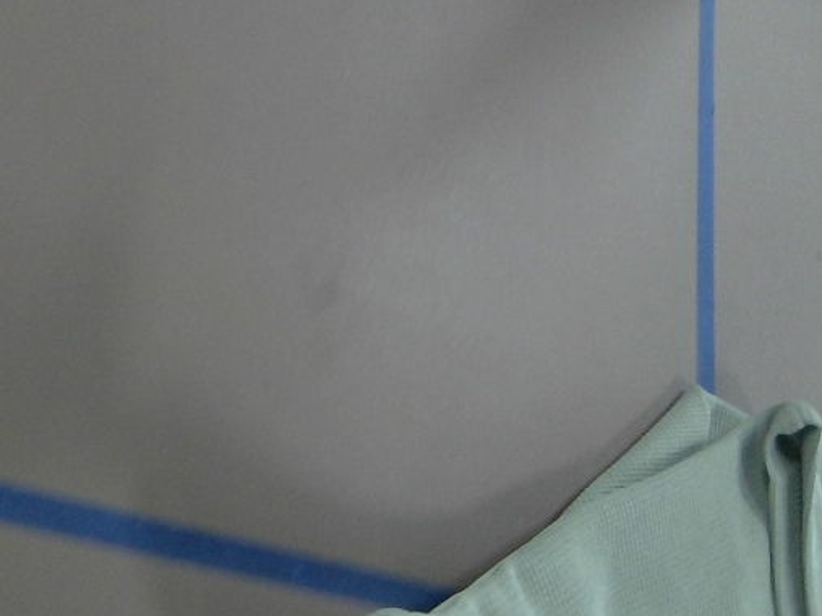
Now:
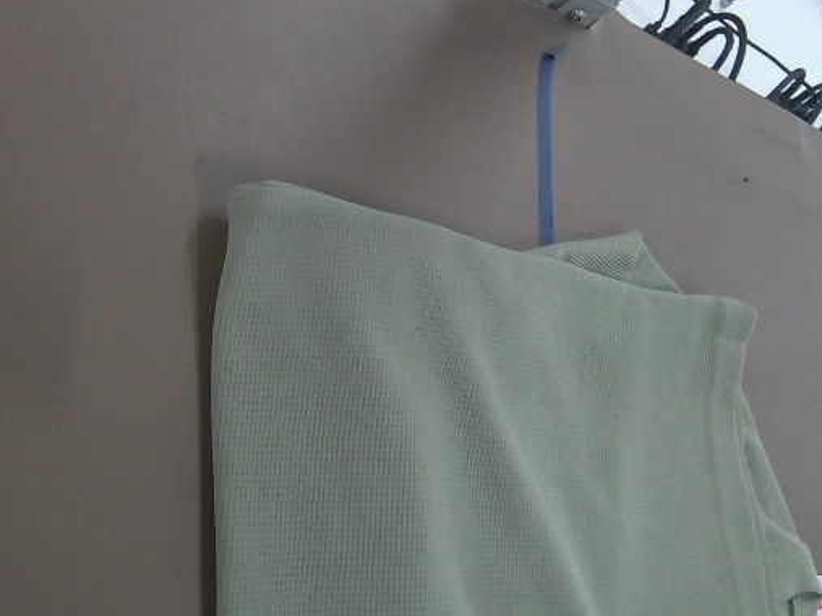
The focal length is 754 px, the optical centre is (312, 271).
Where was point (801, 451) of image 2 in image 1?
out of view
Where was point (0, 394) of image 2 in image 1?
[147, 179]
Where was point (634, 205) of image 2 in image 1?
[805, 115]
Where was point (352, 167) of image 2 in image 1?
[496, 34]
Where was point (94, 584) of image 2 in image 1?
[221, 363]
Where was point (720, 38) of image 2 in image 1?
out of view
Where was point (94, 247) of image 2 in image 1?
[241, 67]
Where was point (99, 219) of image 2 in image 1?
[247, 44]
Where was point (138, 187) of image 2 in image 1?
[285, 21]
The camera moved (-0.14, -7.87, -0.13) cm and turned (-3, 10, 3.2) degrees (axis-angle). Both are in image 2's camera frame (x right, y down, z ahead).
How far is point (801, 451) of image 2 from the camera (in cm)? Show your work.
In image 1: out of view, so can't triangulate
Depth: about 44.5 cm
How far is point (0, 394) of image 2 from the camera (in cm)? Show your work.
In image 1: (147, 179)
Lens distortion: small
Without the rotation = (147, 179) rotated by (3, -10, -3.2) degrees = (-6, 146)
Parallax in y = 146 - 394 = -248 px
Pixels from centre = 146 - 271 = -125 px
Depth = (focal length * move down - pixels from centre * move ahead) / parallax = (754 * (-7.87) - (-125) * (-0.13)) / (-248) = (-5933.98 - 16.25) / (-248) = -5950.23 / (-248) = 24.0 cm
